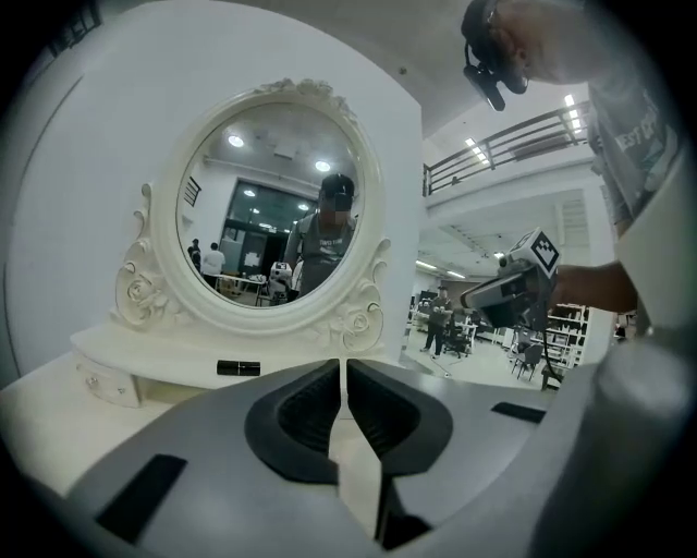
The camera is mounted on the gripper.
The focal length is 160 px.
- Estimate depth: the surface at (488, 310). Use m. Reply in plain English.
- The z-distance from the camera to the surface at (488, 310) is 0.23 m.
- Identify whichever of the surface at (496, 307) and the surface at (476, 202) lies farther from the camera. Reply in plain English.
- For the surface at (496, 307) versus the surface at (476, 202), the deeper object is the surface at (476, 202).
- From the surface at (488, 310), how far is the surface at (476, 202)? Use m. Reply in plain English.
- Measured in 3D, the distance from the surface at (488, 310) to the surface at (476, 202) is 4.24 m.
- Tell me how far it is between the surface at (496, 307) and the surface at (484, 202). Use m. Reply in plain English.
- In the real scene, the surface at (496, 307) and the surface at (484, 202) are separated by 4.16 m, point to point.
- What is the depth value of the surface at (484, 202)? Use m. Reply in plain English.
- The camera is separated from the surface at (484, 202) by 2.83 m.
